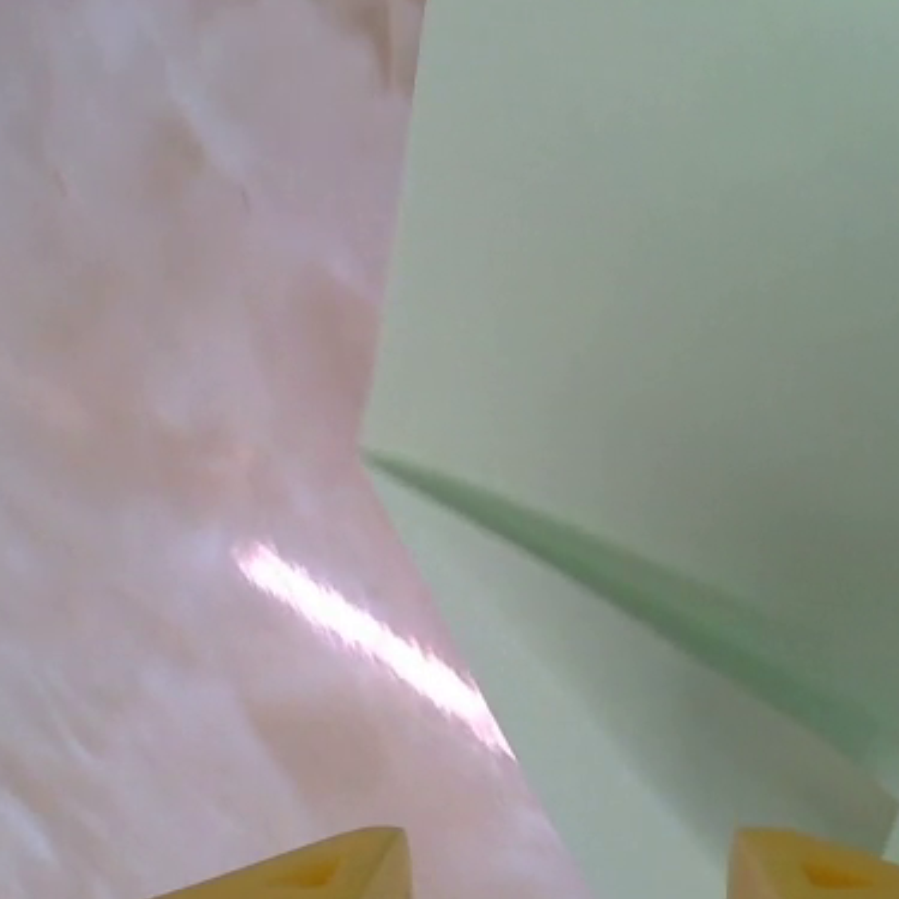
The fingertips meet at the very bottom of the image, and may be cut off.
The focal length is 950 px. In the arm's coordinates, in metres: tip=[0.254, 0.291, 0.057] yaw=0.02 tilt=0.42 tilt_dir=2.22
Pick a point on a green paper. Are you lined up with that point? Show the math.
Green paper: pixel (765, 207)
Spot straight below the gripper: (654, 717)
Gap right in the picture ≈ 0.015 m
Gap up in the picture ≈ 0.073 m
Picture right, in the arm's axes = (cos(yaw), sin(yaw)) = (cos(0.02), sin(0.02)) = (1.000, 0.020)
Picture up, in the arm's axes = (-sin(yaw), cos(yaw)) = (-0.020, 1.000)
Move = gap right * picture right + gap up * picture up = 0.015 * (1.000, 0.020) + 0.073 * (-0.020, 1.000) = (0.014, 0.073) m
New position = tip + move = (0.254, 0.291) + (0.014, 0.073) = (0.268, 0.364) m
Distance to move = sqrt(0.014^2 + 0.073^2) = 0.074 m
Lined up (within 0.02 m)? 0.074 >= 0.02, so no
